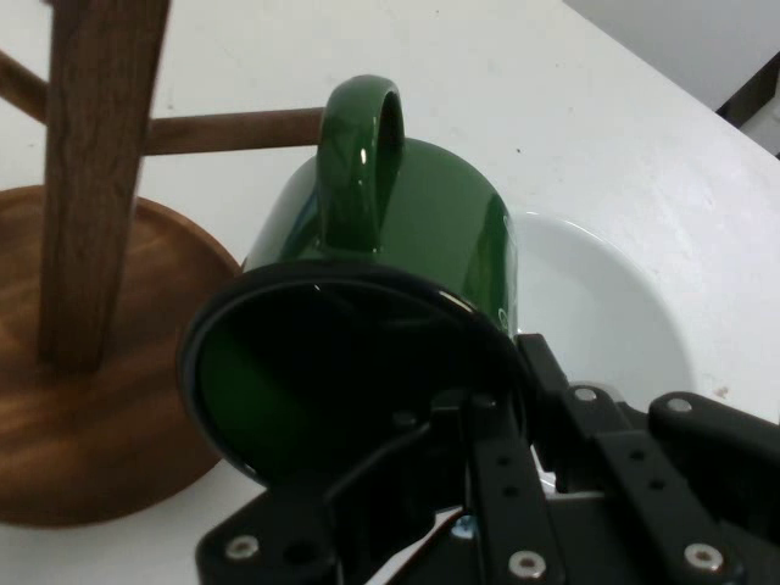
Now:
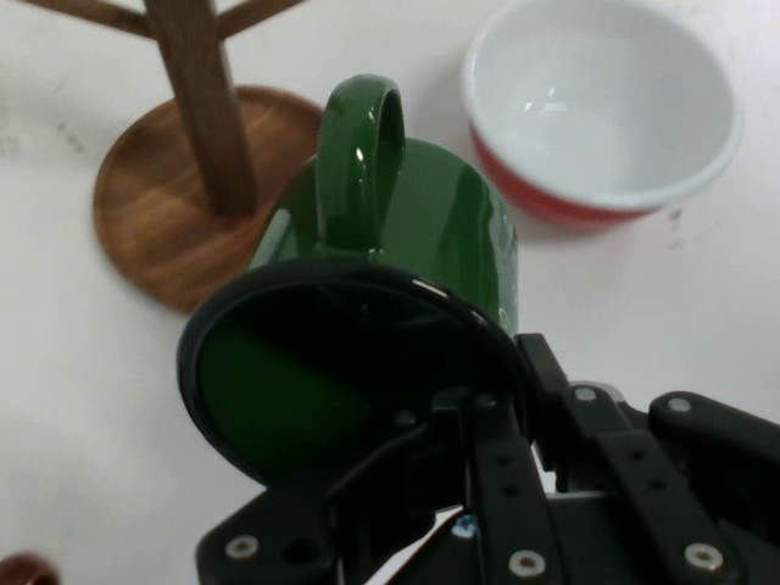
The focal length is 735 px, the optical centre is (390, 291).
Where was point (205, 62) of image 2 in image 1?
[107, 178]
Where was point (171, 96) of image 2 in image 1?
[40, 183]
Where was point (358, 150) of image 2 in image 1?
moved
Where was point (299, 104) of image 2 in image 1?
[201, 243]
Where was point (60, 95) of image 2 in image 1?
out of view
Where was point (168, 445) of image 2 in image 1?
out of view
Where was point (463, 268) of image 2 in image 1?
moved
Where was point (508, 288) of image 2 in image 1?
moved
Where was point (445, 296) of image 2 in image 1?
moved
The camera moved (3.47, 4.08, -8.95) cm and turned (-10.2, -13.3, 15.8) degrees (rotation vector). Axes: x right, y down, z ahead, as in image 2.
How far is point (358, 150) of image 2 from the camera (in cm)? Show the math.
In image 1: it moved, so can't triangulate
Depth ≈ 15.4 cm
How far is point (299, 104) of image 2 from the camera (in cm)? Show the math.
In image 1: (201, 243)
Lens distortion: small
With the camera's turn undone = (201, 243) rotated by (10.2, 13.3, -15.8) degrees = (348, 144)
Parallax in x = 348 − 299 = 49 px
Pixels from centre = 348 − 390 = -42 px
Depth = (focal length × move right − pixels from centre × move ahead) ÷ parallax = (735 × 3.47 − (-42) × (-8.95)) ÷ 49 = (2550.45 − 375.9) ÷ 49 = 2174.55 ÷ 49 = 44.4 cm
